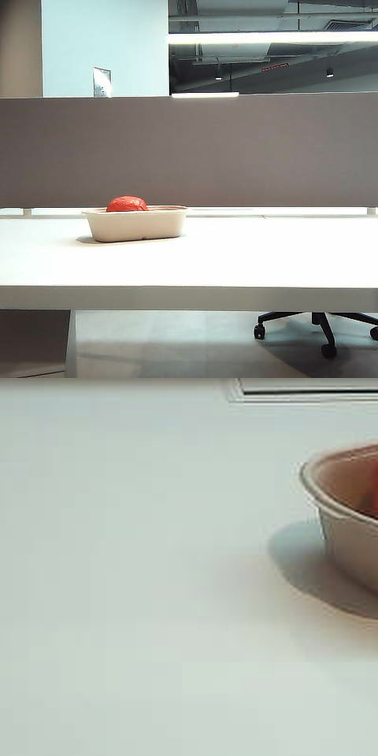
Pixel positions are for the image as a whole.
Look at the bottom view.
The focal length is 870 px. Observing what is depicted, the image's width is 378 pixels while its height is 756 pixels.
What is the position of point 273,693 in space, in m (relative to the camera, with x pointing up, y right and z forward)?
(-0.054, 0.036, 0.373)

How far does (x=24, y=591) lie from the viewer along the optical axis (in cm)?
44.8

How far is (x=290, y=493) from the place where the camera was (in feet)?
1.818

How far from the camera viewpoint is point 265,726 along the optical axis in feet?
1.166

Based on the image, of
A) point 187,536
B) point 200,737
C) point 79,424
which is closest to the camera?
point 200,737

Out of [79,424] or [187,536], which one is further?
[79,424]

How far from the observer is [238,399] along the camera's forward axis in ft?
2.339

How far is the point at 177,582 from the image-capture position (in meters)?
0.456

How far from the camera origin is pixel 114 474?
0.579 metres

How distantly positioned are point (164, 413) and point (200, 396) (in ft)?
0.158

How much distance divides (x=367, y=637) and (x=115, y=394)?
387 millimetres

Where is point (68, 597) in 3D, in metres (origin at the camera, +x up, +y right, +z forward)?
(-0.016, -0.062, 0.442)

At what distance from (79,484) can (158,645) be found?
0.633 ft

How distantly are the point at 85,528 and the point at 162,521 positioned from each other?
0.152 ft

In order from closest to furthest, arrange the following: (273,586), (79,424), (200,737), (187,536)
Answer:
1. (200,737)
2. (273,586)
3. (187,536)
4. (79,424)

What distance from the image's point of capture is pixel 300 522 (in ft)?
1.700

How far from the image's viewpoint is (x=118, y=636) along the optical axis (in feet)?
1.351

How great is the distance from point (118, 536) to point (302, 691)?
172 millimetres

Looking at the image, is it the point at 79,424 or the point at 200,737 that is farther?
the point at 79,424

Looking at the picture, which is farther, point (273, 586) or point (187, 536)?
point (187, 536)

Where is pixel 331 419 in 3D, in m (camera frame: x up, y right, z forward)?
(0.113, 0.109, 0.672)

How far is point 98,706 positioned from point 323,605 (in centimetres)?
13.4

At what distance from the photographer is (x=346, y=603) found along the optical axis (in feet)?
1.440
